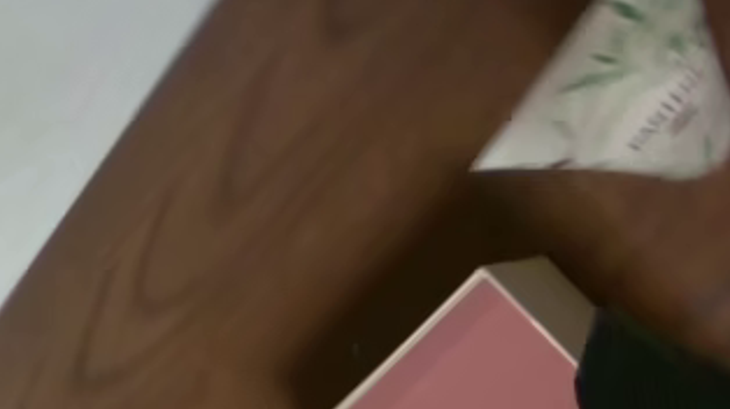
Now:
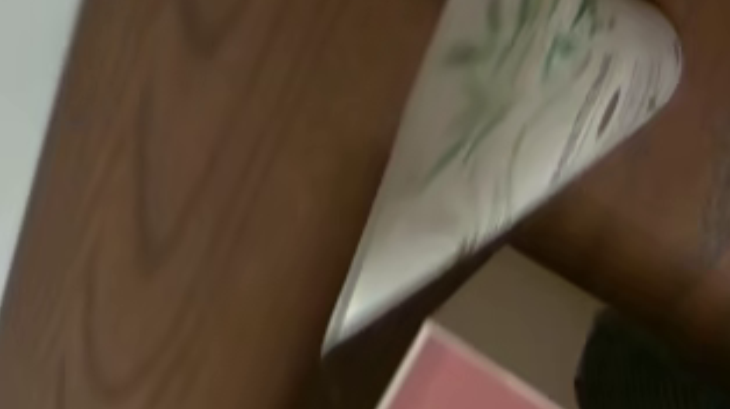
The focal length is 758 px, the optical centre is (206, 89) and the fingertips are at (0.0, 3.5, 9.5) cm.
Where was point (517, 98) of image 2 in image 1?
[636, 66]
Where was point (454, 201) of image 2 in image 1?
[573, 117]
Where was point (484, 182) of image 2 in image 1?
[595, 119]
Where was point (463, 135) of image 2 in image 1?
[597, 71]
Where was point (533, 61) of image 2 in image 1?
[656, 42]
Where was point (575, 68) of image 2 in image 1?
[677, 63]
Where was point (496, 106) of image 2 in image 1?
[623, 64]
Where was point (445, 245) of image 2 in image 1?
[555, 148]
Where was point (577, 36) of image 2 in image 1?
[687, 40]
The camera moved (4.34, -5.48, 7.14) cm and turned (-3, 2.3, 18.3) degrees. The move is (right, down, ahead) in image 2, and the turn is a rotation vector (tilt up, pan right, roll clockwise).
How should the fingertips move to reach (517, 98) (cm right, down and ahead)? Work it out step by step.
In image 1: (636, 66)
Lens distortion: small
Without the rotation = (636, 66) rotated by (3, -2.3, -18.3) degrees = (566, -100)
Parallax in y = -100 - 98 = -198 px
Pixels from centre = -100 - 89 = -189 px
Depth = (focal length * move down - pixels from centre * move ahead) / parallax = (758 * (-5.48) - (-189) * 7.14) / (-198) = (-4153.84 - (-1349.46)) / (-198) = -2804.38 / (-198) = 14.2 cm
Right of the camera = (x - centre x) * depth / focal length = (517 - 206) * 14.2 / 758 = 5.8 cm
Down from the camera = (y - centre y) * depth / focal length = (98 - 89) * 14.2 / 758 = 0.2 cm
From the fingertips = (right, down, depth) - fingertips = (5.8, 0.2, 14.2) - (0.0, 3.5, 9.5) = (5.8, -3.3, 4.7) cm
Would closing now pinch that exact spot? no
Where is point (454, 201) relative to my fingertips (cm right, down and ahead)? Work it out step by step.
In image 1: (573, 117)
Lens distortion: small
Without the rotation = (573, 117) rotated by (3, -2.3, -18.3) degrees = (522, -32)
Parallax in y = -32 - 201 = -233 px
Pixels from centre = -32 - 89 = -121 px
Depth = (focal length * move down - pixels from centre * move ahead) / parallax = (758 * (-5.48) - (-121) * 7.14) / (-233) = (-4153.84 - (-863.94)) / (-233) = -3289.9 / (-233) = 14.1 cm
Right of the camera = (x - centre x) * depth / focal length = (454 - 206) * 14.1 / 758 = 4.6 cm
Down from the camera = (y - centre y) * depth / focal length = (201 - 89) * 14.1 / 758 = 2.1 cm
From the fingertips = (right, down, depth) - fingertips = (4.6, 2.1, 14.1) - (0.0, 3.5, 9.5) = (4.6, -1.4, 4.6) cm
Would closing now pinch that exact spot? no
